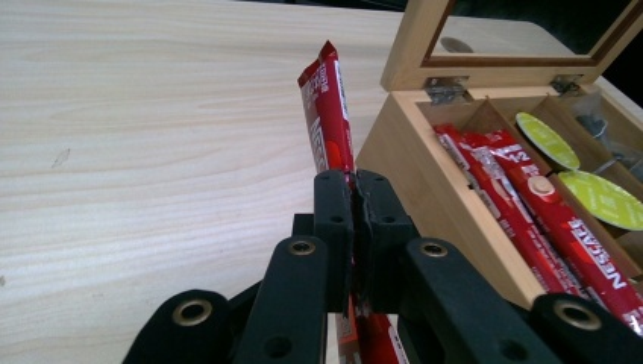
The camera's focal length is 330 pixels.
How far from the camera would you say pixel column 341, row 208 is? No need to be exact.
8 centimetres
Would you say pixel column 135, row 307 or pixel column 294, row 50 is farther from the camera?
Pixel column 294, row 50
Where along the depth axis is pixel column 619, row 170, counting from the camera? No need to be exact.
23 centimetres
what depth is pixel column 76, row 284 at
No need to be exact.
17 centimetres
what is distance of pixel column 345, row 87 to the camera
No need to be exact.
33 centimetres
Could you estimate how far pixel column 429, row 21 is from the camera? No need to be exact.
19 centimetres
